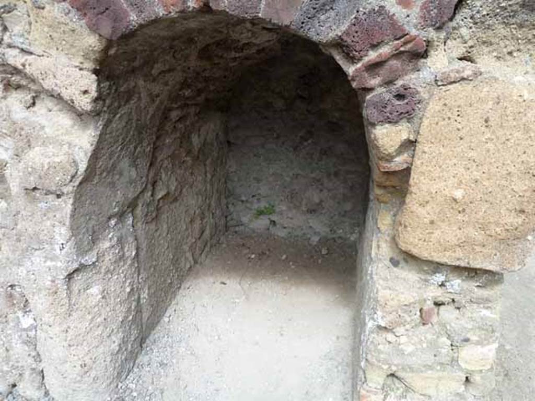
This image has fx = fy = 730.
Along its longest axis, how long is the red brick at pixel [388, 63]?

0.16 m

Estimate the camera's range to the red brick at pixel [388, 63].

1.38 m

